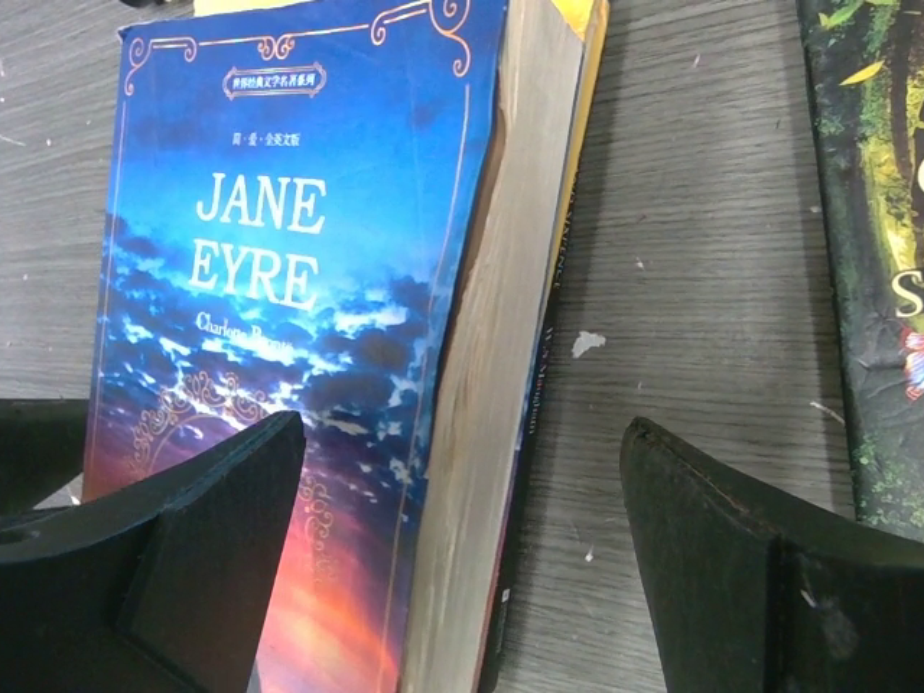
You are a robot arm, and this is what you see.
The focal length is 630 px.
Q: how far are the fingertips from the cover at x=305, y=111? Roughly is fine.
around 86 millimeters

